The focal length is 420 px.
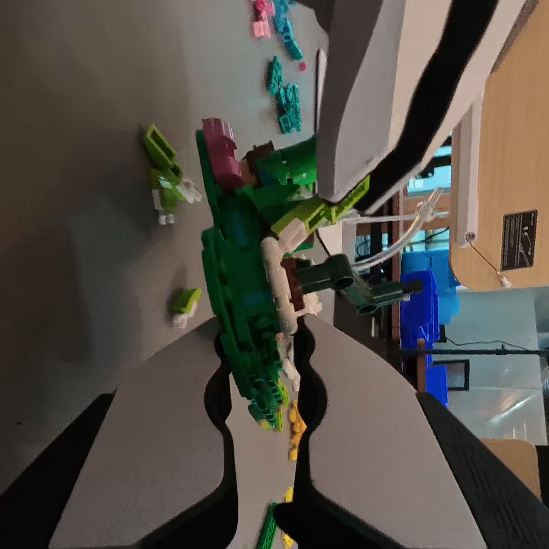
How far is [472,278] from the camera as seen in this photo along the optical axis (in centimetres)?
54.4

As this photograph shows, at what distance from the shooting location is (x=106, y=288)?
149 millimetres

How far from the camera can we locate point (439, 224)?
626 millimetres

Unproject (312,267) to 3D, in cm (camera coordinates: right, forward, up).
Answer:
(1.1, 12.8, 0.0)

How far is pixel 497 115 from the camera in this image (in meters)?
0.504

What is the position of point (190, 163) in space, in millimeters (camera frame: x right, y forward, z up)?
(-42, 218, 51)

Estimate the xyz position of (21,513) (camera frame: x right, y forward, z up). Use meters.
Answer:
(-0.042, 0.062, -0.039)

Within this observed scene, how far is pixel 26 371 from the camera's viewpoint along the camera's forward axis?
11.3 centimetres

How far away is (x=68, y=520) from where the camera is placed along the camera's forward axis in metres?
0.061

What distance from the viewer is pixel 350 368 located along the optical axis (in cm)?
10.0

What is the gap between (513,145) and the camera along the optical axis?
511 mm

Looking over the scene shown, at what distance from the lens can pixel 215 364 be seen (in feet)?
0.330
